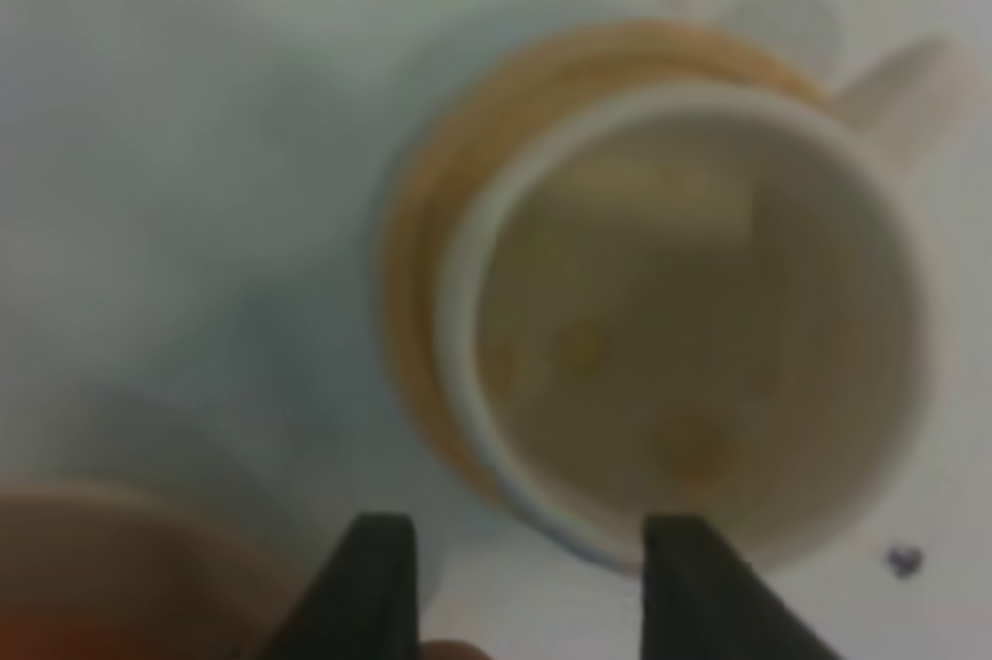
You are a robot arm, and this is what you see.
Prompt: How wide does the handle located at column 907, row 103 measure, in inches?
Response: 0.7

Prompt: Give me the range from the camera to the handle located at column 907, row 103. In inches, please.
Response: 6.8

